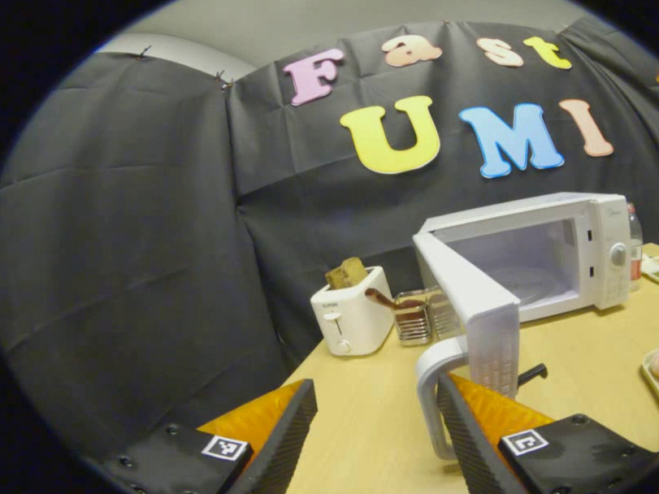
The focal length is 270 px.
Input: Between point (x=396, y=351) and point (x=531, y=385), what's closest to the camera?
a: point (x=531, y=385) b: point (x=396, y=351)
Output: a
Input: Less than 200 cm between the lens and point (x=279, y=75)?
a: No b: Yes
Output: b
Input: Give me the depth of point (x=401, y=314).
a: 52.5 cm b: 101.4 cm
Output: a
Input: Point (x=523, y=274) closer than point (x=508, y=147)?
a: Yes b: No
Output: a
Input: Can you tell how far point (x=218, y=312) is from the camera?
a: 53.0 cm b: 120.9 cm c: 80.1 cm
Output: c
Input: How far is point (x=531, y=385) to point (x=508, y=147)?
a: 631.9 cm b: 85.2 cm c: 324.0 cm d: 166.1 cm
Output: b
Input: From point (x=396, y=351), how far is point (x=523, y=274)?
a: 38.7 cm b: 17.8 cm
Output: a
